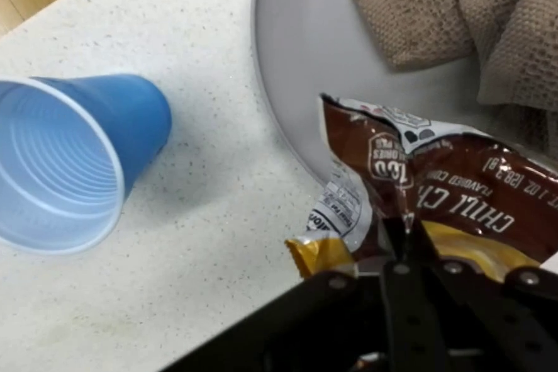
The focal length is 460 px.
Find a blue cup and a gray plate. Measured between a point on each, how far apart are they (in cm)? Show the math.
Blue cup: pixel (50, 142), depth ≈ 28.6 cm
Gray plate: pixel (318, 57), depth ≈ 29.8 cm
Difference across the image ≈ 17.6 cm
Depth difference = 29.8 - 28.6 = 1.2 cm
Distance = sqrt(difference across the image^2 + depth difference^2) = sqrt(17.6^2 + 1.2^2) = 17.6 cm
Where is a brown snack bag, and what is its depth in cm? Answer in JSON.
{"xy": [502, 208], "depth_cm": 16.5}
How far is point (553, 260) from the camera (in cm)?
34.6
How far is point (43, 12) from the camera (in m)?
0.30
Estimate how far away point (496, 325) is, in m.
0.09
